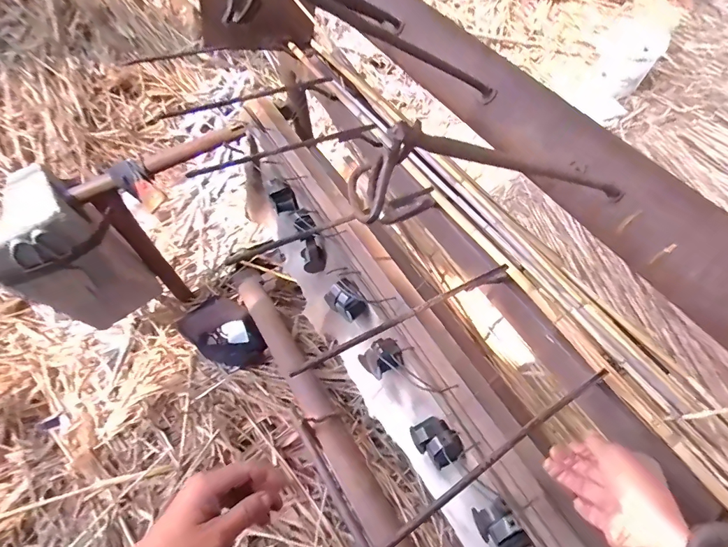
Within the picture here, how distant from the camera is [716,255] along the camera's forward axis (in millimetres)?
295

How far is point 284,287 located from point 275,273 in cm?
7.1

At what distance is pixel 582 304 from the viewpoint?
51.2 centimetres

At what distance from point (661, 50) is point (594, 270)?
56.22 inches

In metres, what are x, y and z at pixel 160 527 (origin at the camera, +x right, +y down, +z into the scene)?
(-0.159, 0.199, 0.322)

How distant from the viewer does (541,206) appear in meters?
1.759

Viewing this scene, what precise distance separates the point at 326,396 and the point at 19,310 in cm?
91.9

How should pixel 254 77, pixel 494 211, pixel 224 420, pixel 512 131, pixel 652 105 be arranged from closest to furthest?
pixel 512 131
pixel 494 211
pixel 224 420
pixel 254 77
pixel 652 105

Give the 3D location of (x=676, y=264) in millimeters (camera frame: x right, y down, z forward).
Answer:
(235, -7, 309)

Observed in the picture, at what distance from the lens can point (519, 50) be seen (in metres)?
2.338

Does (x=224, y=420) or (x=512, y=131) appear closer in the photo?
(x=512, y=131)

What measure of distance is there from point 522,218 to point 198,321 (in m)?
1.363

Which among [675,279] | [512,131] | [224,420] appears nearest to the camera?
[675,279]

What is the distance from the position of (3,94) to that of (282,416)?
1041mm

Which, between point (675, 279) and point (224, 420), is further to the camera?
point (224, 420)

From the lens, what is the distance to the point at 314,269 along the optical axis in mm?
878

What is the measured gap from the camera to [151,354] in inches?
42.00

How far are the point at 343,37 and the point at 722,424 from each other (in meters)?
2.278

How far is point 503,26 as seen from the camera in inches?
94.48

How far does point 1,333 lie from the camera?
1.165 meters

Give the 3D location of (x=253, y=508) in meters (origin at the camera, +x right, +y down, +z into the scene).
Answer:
(-0.094, 0.199, 0.350)

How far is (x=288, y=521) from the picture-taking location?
41.13 inches

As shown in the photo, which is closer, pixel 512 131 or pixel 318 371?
pixel 512 131
